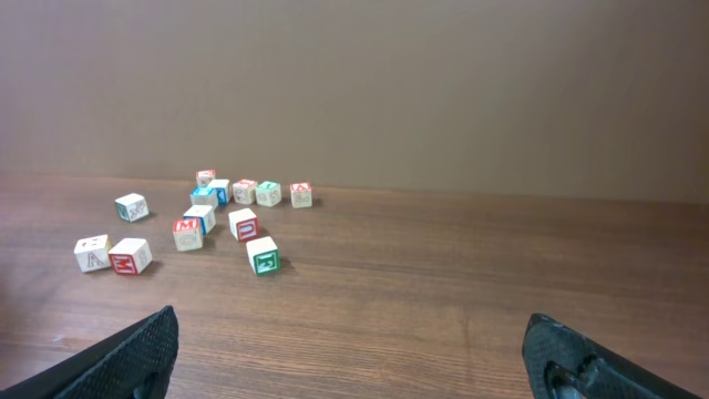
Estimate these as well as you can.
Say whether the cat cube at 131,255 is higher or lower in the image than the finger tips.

Higher.

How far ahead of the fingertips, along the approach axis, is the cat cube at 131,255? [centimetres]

26.8 centimeters.

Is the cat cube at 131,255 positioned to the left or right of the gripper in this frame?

Left.

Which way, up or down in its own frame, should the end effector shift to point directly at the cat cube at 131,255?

Down.

